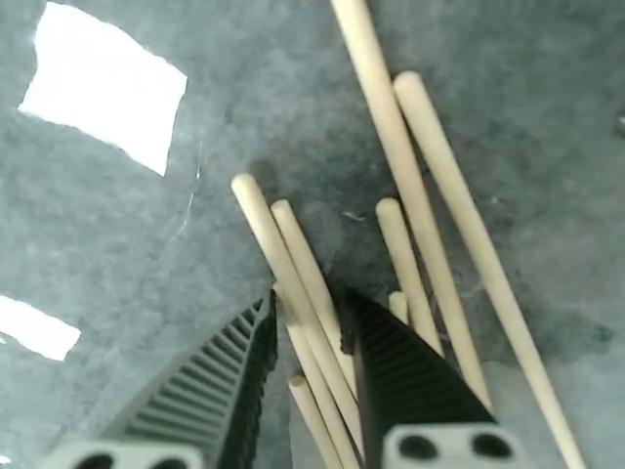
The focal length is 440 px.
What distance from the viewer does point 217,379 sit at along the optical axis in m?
0.09

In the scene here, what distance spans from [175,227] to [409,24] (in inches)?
2.73

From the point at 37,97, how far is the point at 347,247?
7.6 centimetres

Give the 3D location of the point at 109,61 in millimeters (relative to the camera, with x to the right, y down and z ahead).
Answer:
(-40, -35, 89)

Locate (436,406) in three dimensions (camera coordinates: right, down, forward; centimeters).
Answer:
(2.3, 3.2, 8.2)

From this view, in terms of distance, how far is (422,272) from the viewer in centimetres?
11.4

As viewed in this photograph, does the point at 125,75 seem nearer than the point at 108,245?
Yes

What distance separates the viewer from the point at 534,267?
0.11m

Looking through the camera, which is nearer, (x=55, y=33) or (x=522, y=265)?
(x=55, y=33)

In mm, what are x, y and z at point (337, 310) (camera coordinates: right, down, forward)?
(7, 21, 121)

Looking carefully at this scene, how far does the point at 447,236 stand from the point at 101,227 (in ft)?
0.28

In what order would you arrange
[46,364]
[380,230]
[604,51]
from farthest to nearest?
[46,364]
[380,230]
[604,51]

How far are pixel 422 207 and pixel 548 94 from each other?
0.03 metres

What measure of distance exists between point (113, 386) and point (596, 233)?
14.5 centimetres

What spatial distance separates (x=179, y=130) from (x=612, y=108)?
90 millimetres

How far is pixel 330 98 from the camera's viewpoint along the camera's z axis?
0.09 metres

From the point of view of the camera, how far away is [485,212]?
102mm

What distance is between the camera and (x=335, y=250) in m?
0.11

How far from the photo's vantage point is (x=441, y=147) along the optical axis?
93 millimetres

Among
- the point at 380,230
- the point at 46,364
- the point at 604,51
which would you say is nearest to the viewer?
the point at 604,51

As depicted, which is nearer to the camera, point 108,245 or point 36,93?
point 36,93

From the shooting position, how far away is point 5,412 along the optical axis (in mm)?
156

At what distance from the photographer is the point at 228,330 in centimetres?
10.5
